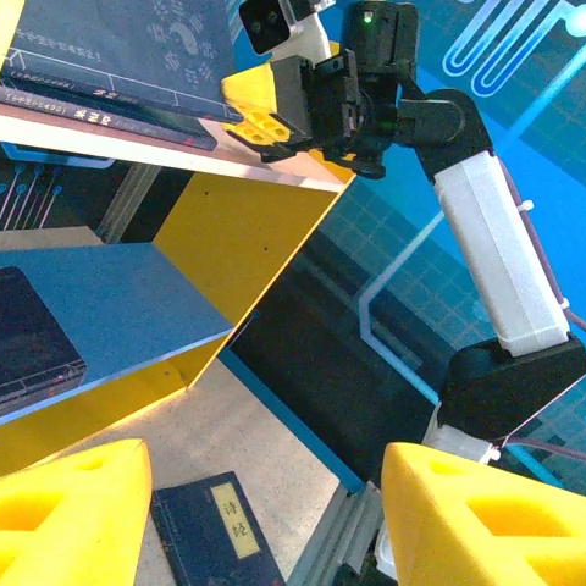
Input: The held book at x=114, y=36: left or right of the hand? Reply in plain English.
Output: Relative to the end effector, the held book at x=114, y=36 falls on the left.
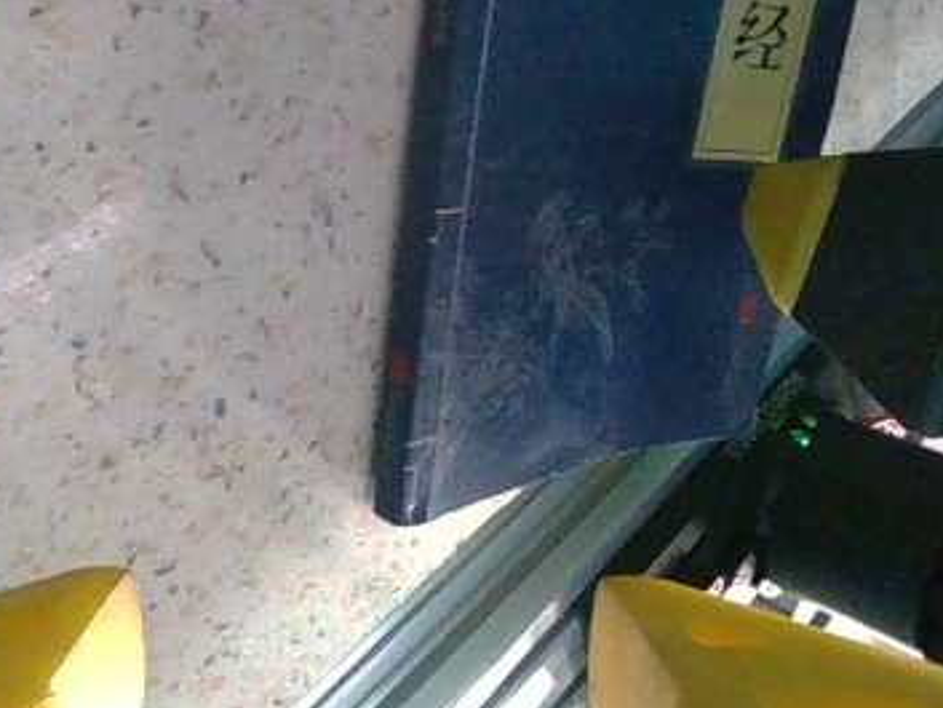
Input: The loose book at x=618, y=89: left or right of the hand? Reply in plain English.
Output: Relative to the end effector, the loose book at x=618, y=89 falls on the right.
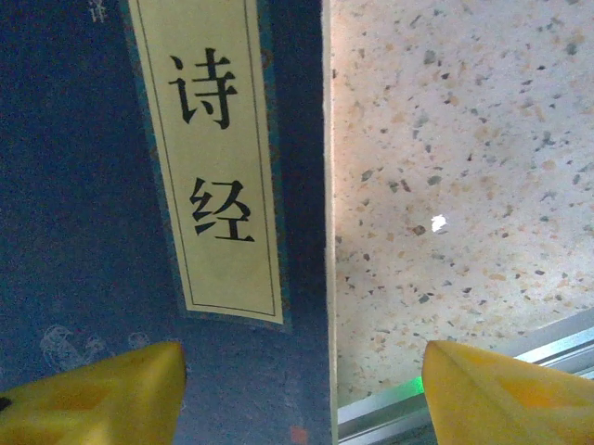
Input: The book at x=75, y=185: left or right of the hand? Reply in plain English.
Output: Relative to the end effector, the book at x=75, y=185 falls on the left.
